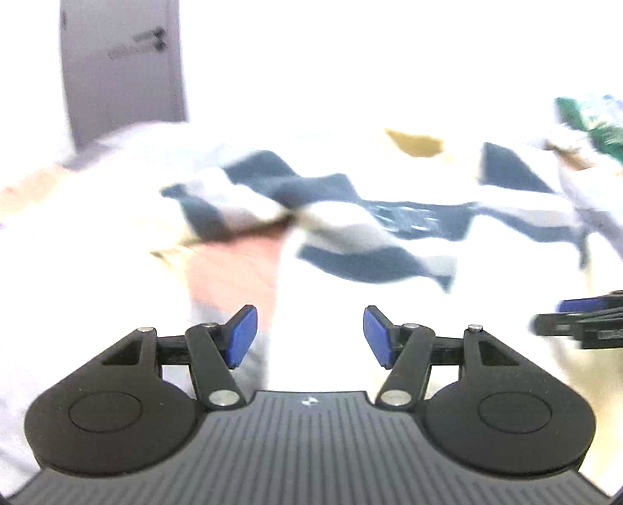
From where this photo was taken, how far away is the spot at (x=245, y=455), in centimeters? 4.4
